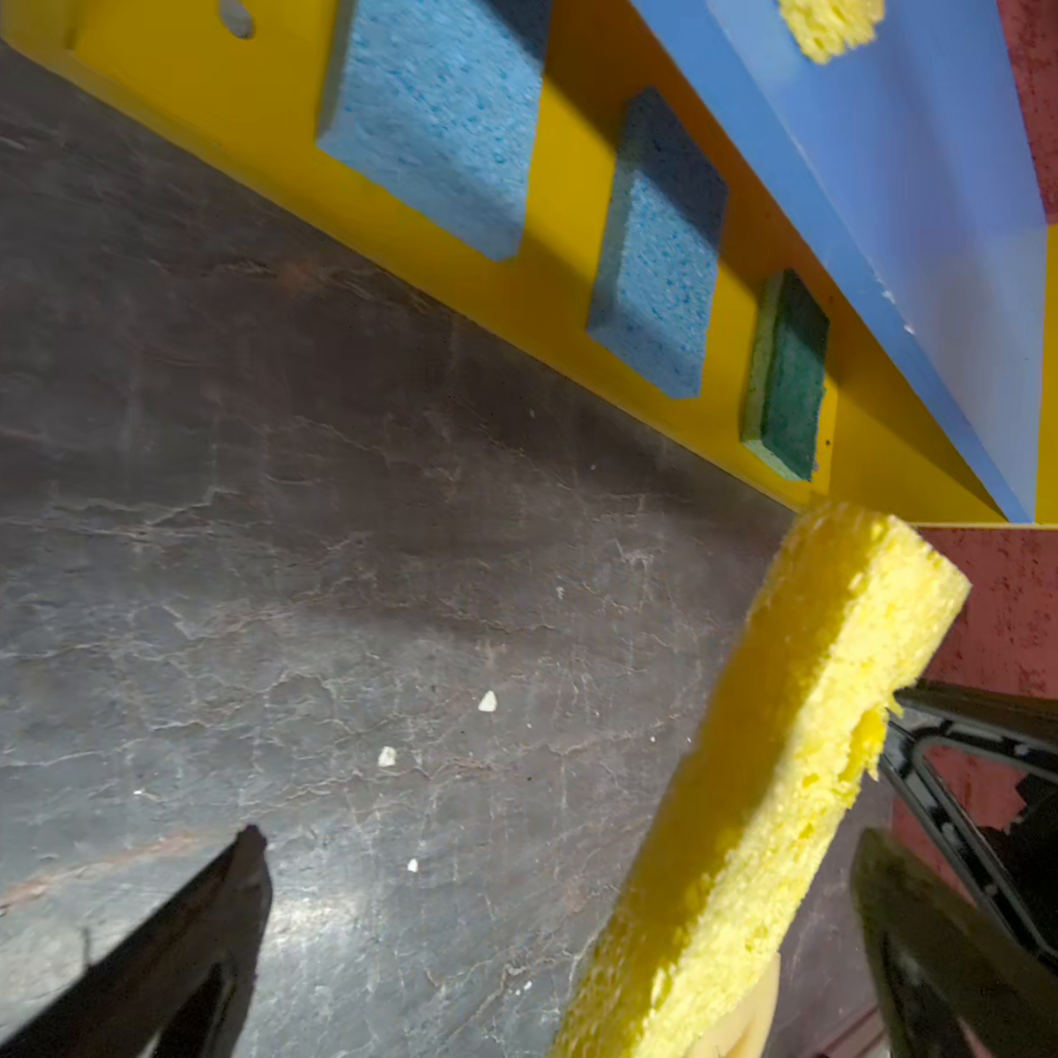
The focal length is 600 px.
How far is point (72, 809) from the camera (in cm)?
15.8
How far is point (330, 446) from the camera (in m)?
0.206
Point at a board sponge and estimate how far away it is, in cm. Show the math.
Pixel: (658, 266)
Edges: (641, 376), (677, 119)
Span in the image = √((677 - 641)² + (376 - 119)²) = 260 px
Actual span ≈ 12.1 cm
Depth = focal length · actual span / span in the image = 600 · 12.1 / 260 = 27.9 cm
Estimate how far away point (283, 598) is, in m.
0.195
